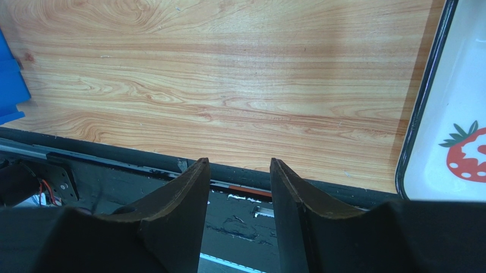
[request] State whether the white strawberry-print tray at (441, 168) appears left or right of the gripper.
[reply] right
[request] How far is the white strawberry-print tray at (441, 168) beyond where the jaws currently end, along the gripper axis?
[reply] about 0.9 in
